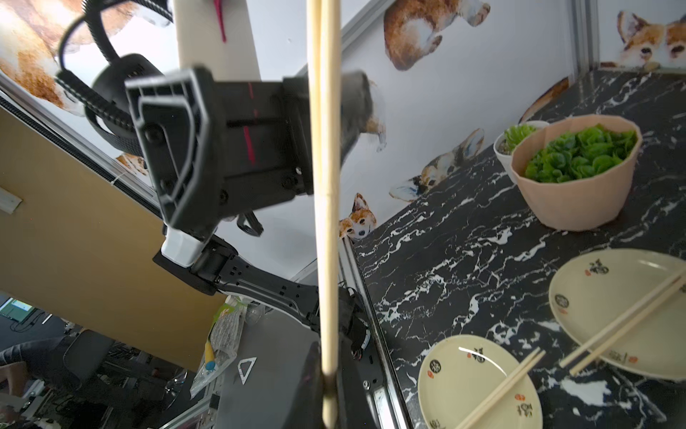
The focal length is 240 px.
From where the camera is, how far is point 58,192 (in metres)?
0.684

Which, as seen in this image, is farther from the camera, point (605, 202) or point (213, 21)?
point (605, 202)

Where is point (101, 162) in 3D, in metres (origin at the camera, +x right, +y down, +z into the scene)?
(-0.508, -0.112, 0.526)

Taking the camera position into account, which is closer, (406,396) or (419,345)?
(406,396)

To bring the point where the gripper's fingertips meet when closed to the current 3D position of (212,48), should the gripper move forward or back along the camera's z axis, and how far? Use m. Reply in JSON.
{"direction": "forward", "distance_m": 0.038}

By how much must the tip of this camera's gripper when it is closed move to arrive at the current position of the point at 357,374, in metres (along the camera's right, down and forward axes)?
(0.007, -0.005, -0.019)

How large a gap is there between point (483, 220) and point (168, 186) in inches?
21.79

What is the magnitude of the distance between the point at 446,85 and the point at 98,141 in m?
0.798

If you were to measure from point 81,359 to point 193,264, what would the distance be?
2.351 m

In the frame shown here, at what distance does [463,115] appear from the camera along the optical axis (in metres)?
0.619

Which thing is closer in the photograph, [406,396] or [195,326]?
[406,396]

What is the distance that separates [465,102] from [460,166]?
0.166m

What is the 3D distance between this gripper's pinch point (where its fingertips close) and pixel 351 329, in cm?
40.2

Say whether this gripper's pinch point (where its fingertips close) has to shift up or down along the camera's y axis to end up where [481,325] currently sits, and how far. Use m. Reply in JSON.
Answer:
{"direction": "down", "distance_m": 0.112}

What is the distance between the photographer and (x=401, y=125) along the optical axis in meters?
0.608

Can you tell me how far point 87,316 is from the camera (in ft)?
3.031

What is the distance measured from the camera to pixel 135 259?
828mm

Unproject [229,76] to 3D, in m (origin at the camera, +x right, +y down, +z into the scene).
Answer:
(-0.061, -0.077, 0.141)

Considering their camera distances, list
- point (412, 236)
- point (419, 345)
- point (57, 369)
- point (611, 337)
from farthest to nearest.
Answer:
point (57, 369), point (412, 236), point (419, 345), point (611, 337)

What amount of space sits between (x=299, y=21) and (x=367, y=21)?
135 millimetres

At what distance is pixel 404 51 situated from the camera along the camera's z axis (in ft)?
1.722

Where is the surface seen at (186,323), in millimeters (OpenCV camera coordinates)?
(-621, 419, 1020)

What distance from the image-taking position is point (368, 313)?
0.541m

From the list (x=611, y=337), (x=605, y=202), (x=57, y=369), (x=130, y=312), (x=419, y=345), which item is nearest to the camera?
(x=611, y=337)

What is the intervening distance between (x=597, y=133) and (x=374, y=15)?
0.413 m

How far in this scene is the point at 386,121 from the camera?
59.6 centimetres

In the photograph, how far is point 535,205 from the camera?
15.17 inches
